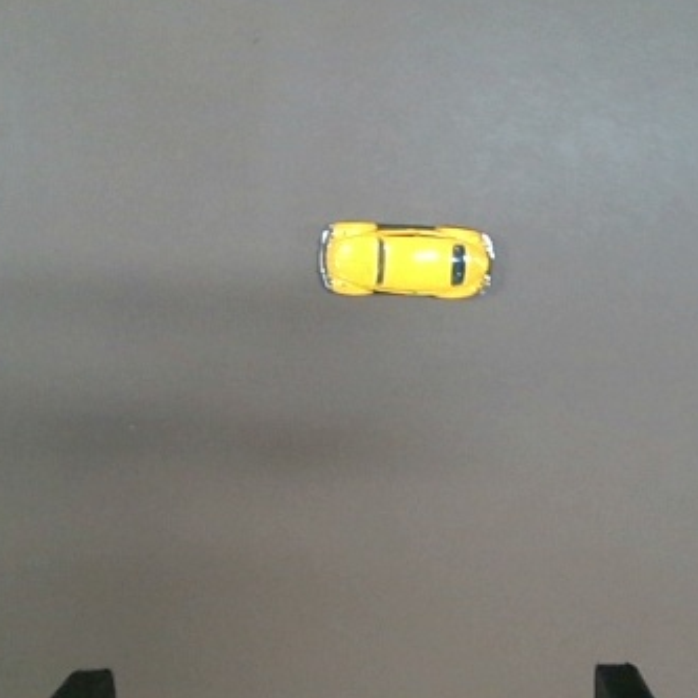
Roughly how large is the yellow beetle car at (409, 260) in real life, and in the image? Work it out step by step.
True size ≈ 11.1 cm
Opposite edges: (319, 257), (491, 264)
Size in the image = √((491 − 319)² + (264 − 257)²) = 172 px
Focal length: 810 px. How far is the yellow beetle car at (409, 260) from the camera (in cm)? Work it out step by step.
Distance = focal length × true size / size in the image = 810 × 11.1 / 172 = 52.3 cm
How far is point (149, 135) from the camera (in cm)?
53.0
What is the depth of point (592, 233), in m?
0.538
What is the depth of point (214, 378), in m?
0.565
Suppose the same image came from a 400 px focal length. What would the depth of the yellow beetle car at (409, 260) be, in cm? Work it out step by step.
Distance = focal length × true size / size in the image = 400 × 11.1 / 172 = 25.8 cm
